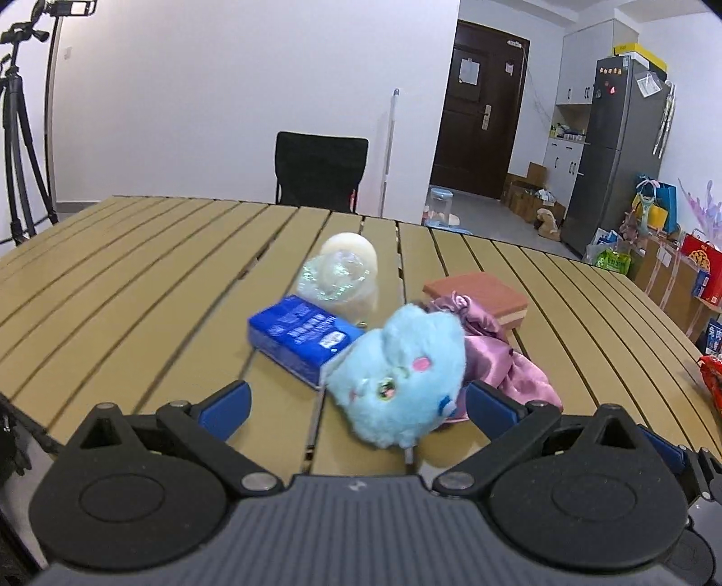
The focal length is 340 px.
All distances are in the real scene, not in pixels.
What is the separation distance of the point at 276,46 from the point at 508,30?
3.21m

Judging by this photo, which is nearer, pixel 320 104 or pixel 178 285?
pixel 178 285

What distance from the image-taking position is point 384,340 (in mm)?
200

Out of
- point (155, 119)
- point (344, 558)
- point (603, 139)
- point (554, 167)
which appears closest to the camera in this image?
point (344, 558)

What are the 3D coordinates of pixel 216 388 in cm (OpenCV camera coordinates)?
(-9.8, 6.0, 21.1)

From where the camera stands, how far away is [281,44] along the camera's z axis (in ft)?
4.39

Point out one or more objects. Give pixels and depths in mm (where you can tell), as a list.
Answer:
- slatted table [135,279]: 314 mm
- fluffy blue toy [399,383]: 172 mm
- blue packet [302,337]: 230 mm
- crinkly clear wrapper [336,277]

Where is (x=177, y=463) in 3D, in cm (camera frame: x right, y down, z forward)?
(-3.9, 3.5, 5.9)

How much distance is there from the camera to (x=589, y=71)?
7.369ft

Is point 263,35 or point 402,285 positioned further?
point 263,35

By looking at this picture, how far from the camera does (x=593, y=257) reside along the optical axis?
200.0cm

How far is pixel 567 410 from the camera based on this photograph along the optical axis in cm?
22.8

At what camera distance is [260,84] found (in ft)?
4.76

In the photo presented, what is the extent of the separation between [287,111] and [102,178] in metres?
1.45

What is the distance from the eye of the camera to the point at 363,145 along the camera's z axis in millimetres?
1181

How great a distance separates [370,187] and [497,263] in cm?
133.7

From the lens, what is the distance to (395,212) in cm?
175.7

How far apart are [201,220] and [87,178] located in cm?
227.0
